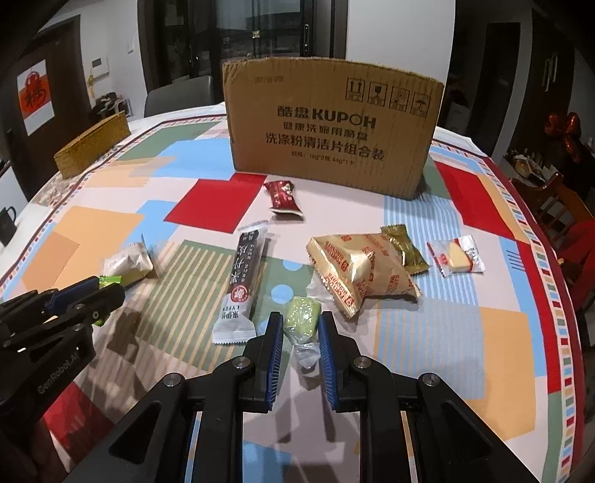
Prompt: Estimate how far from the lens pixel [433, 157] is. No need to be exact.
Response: About 36 cm

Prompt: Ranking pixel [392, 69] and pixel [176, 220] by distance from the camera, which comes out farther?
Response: Pixel [176, 220]

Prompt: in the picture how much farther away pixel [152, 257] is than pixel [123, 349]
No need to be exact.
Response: About 7 cm

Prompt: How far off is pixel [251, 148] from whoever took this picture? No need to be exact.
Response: About 26 cm

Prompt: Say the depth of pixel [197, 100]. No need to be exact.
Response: About 73 cm

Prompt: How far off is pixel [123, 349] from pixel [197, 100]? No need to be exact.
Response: About 92 cm

